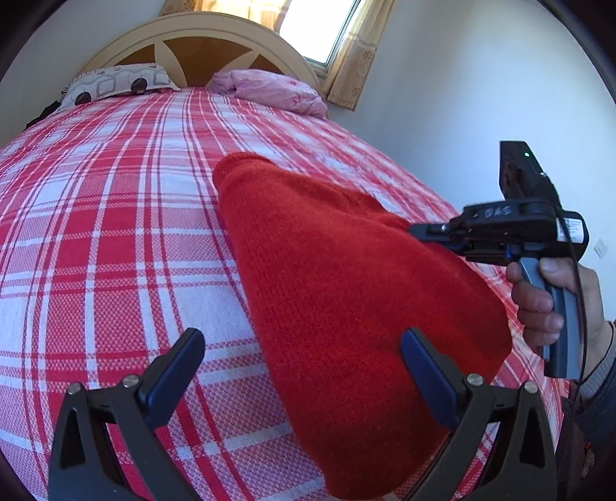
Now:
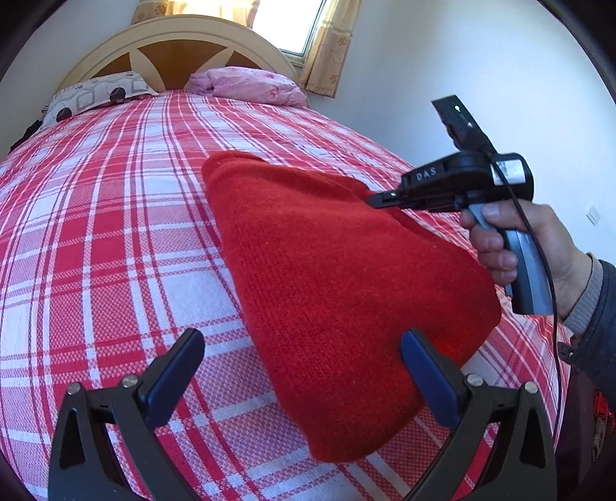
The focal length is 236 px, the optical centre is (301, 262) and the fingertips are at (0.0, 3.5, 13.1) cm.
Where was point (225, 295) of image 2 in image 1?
[243, 314]
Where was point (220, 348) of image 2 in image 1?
[235, 374]
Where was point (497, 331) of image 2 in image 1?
[505, 365]
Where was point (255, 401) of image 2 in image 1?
[270, 431]
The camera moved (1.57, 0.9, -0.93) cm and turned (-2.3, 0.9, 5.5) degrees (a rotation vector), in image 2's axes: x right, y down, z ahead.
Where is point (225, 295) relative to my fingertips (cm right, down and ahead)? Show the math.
In image 1: (243, 314)
Lens distortion: small
Corrected for the turn = (243, 314) rotated by (2.3, -0.9, -5.5) degrees = (244, 310)
Parallax in x = 244 − 225 = 19 px
Pixels from centre = 244 − 301 = -57 px
Depth = (focal length × move right − pixels from centre × move ahead) / parallax = (236 × 1.57 − (-57) × (-0.93)) / 19 = (370.52 − 53.01) / 19 = 317.51 / 19 = 16.7 cm
Right of the camera ≈ -5.6 cm
Down from the camera ≈ 2.4 cm
Offset = (right, down, depth) − fingertips = (-5.6, 2.4, 16.7) − (0.0, 3.5, 13.1) = (-5.6, -1.1, 3.6) cm
Between the fingers? no
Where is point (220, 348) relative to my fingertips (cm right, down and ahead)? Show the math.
In image 1: (235, 374)
Lens distortion: too large to triangulate
Estimated depth ≈ 12.7 cm
Right of the camera ≈ -4.8 cm
Down from the camera ≈ 5.1 cm
Offset = (right, down, depth) − fingertips = (-4.8, 5.1, 12.7) − (0.0, 3.5, 13.1) = (-4.8, 1.6, -0.4) cm
Between the fingers? maybe
